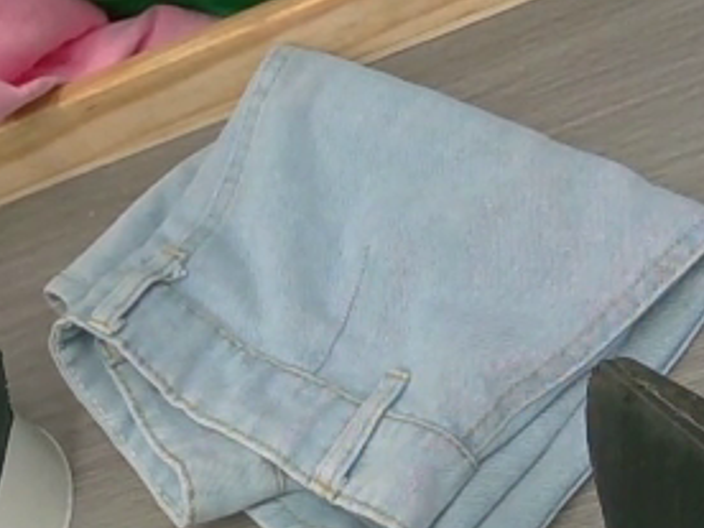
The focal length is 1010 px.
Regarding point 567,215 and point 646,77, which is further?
point 646,77

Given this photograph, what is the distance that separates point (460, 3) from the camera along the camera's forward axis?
51.1 centimetres

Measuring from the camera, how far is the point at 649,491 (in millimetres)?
125

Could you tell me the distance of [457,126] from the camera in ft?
1.499

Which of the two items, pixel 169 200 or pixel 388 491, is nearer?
pixel 388 491

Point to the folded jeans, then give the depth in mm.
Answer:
(396, 274), 433 mm

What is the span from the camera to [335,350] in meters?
0.424

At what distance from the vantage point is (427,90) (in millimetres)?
478

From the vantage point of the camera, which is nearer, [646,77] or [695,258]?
[695,258]

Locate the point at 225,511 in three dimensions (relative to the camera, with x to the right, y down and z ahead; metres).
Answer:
(-0.050, 0.097, 0.392)

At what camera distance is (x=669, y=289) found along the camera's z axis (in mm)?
381

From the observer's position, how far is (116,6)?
57.2 centimetres

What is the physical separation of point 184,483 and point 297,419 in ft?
0.167

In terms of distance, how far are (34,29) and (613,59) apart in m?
0.304

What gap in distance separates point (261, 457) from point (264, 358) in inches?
1.90

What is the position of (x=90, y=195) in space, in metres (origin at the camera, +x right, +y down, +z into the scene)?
(-0.146, -0.038, 0.552)

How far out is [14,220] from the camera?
56.4 centimetres

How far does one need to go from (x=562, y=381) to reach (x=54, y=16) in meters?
0.349
